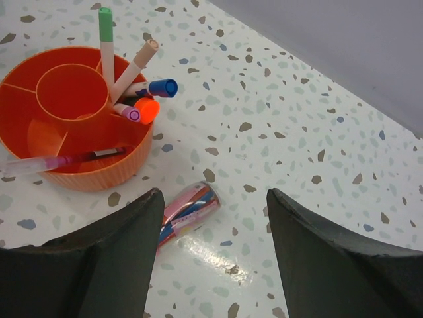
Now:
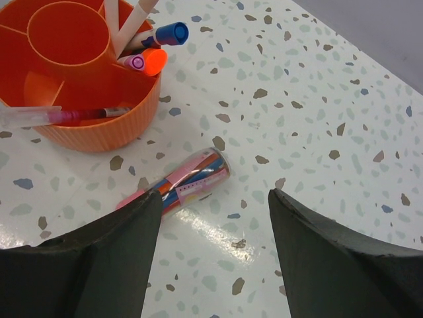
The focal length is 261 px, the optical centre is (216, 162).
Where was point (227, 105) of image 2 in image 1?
[215, 139]
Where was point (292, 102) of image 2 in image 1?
[275, 133]
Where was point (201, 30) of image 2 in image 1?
[189, 71]
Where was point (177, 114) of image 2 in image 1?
[169, 150]
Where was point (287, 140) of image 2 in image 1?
[272, 169]
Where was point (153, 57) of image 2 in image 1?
[147, 108]
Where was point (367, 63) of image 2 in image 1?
[341, 93]
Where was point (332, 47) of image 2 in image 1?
[308, 80]
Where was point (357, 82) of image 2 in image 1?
[333, 111]
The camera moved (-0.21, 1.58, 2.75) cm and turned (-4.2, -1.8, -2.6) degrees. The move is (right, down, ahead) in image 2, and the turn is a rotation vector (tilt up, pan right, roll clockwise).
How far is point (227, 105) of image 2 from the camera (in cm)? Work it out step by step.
Same point in image 1: (215, 139)
Lens distortion: small
With the camera's turn undone = (215, 139) rotated by (4.2, 1.8, 2.6) degrees = (225, 120)
Shift in y = 120 − 105 = 15 px
Pixels from centre = 120 − 162 = -42 px
Depth = (focal length × move down − pixels from centre × move ahead) / shift = (261 × 1.58 − (-42) × 2.75) / 15 = (412.38 − (-115.5)) / 15 = 527.88 / 15 = 35.2 cm
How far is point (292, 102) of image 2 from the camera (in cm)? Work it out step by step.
Same point in image 1: (275, 133)
Lens distortion: small
With the camera's turn undone = (275, 133) rotated by (4.2, 1.8, 2.6) degrees = (286, 116)
Shift in y = 116 − 102 = 14 px
Pixels from centre = 116 − 162 = -46 px
Depth = (focal length × move down − pixels from centre × move ahead) / shift = (261 × 1.58 − (-46) × 2.75) / 14 = (412.38 − (-126.5)) / 14 = 538.88 / 14 = 38.5 cm
